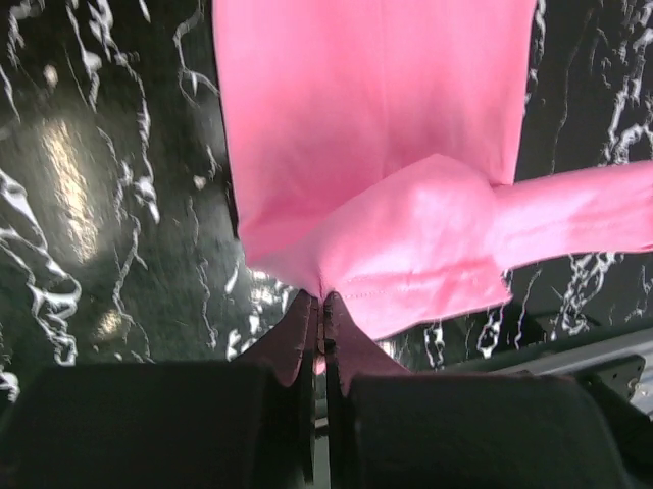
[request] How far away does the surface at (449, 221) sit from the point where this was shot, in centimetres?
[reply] Somewhere near 17.2 centimetres.
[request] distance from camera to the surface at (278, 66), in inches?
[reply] I'd estimate 9.0 inches.
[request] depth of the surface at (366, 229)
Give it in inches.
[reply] It's about 6.0 inches away.
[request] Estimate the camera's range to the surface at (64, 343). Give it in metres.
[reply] Close to 0.254 metres.
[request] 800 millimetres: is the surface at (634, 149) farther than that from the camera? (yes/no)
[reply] No.
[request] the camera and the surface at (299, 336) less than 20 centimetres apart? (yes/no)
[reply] Yes.
